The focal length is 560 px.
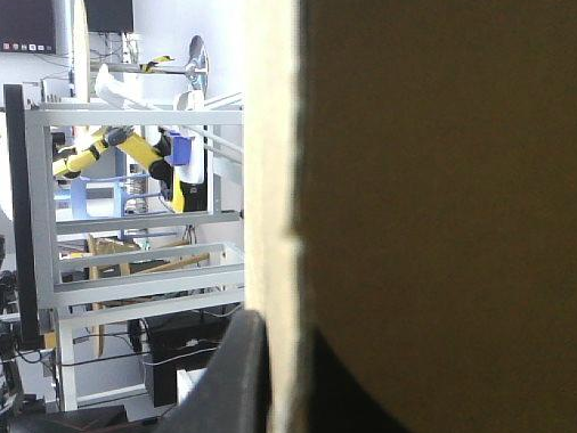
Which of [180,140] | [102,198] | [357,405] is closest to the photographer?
[357,405]

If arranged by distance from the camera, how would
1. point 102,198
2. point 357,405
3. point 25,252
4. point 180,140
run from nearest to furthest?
point 357,405 < point 25,252 < point 180,140 < point 102,198

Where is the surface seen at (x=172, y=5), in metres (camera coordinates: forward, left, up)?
(3.678, 0.764, 1.400)

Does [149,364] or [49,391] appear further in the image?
[149,364]

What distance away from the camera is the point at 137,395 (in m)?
2.993

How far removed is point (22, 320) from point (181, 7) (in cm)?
256.5

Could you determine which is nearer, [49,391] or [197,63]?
[49,391]

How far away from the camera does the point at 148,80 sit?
323.1cm

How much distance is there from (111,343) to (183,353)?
540 mm

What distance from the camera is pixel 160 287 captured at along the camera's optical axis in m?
1.628

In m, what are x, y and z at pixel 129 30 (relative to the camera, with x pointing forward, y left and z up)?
(4.661, 1.333, 1.566)

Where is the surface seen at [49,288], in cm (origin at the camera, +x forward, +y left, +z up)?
(155.2, 66.0, -20.0)

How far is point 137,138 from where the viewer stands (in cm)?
301.6

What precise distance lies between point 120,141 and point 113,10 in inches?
86.83

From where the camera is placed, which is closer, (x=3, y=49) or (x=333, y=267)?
(x=333, y=267)

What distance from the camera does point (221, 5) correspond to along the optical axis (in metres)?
2.948

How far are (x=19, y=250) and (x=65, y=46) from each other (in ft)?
11.952

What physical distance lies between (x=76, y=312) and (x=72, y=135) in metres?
1.692

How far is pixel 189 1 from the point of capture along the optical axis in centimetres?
338.1

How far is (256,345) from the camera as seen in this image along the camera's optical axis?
98mm

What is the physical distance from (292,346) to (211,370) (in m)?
0.015

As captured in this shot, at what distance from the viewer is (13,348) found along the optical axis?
1710 millimetres

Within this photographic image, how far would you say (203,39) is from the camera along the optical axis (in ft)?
10.508
